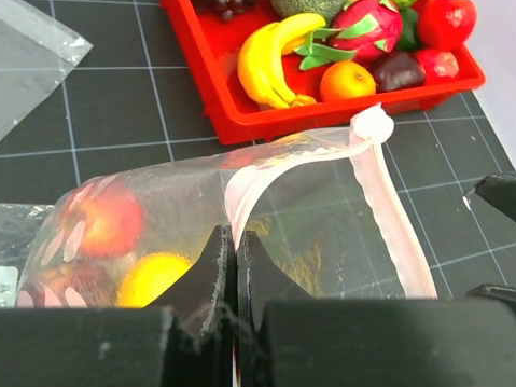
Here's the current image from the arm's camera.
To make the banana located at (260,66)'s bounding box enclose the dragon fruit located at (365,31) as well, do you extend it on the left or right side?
right
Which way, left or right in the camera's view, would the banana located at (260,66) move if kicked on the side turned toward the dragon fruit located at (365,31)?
left
